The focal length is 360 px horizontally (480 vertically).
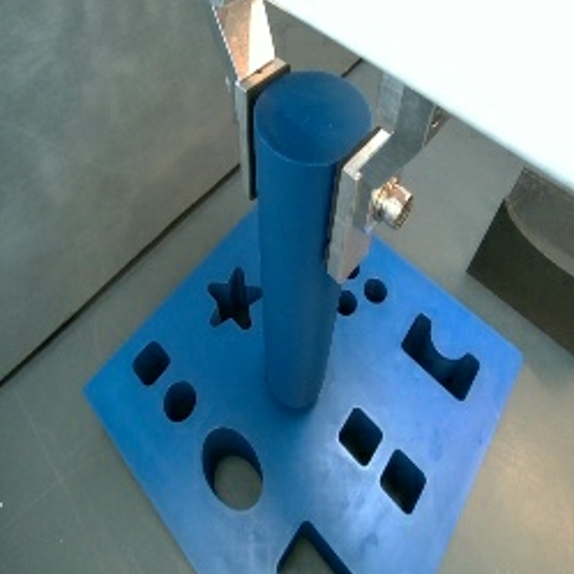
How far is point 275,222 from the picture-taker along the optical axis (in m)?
0.137

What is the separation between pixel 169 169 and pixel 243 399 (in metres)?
0.215

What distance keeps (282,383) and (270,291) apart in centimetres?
6.6

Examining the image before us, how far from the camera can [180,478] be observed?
0.736ft

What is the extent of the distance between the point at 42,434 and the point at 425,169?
0.431 meters

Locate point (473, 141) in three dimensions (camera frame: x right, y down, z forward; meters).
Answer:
(0.230, -0.134, 0.447)

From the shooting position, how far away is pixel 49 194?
311 mm

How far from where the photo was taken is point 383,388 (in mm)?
252

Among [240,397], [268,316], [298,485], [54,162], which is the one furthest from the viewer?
[54,162]

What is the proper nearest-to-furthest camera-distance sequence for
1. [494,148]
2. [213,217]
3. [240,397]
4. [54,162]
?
[240,397] → [54,162] → [213,217] → [494,148]

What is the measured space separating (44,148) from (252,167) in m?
0.261

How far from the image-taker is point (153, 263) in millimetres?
360

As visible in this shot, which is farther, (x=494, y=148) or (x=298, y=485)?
(x=494, y=148)

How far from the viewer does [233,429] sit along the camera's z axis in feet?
0.782

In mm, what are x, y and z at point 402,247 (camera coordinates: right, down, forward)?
(118, -30, 372)

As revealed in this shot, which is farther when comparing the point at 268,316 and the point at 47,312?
the point at 47,312

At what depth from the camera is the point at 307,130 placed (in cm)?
12.4

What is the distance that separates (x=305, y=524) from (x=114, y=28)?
14.21 inches

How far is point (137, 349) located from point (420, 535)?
0.210 metres

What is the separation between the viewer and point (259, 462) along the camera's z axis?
0.233 m

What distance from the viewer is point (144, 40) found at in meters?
0.352

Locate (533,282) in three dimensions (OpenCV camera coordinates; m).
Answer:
(0.213, -0.003, 0.313)
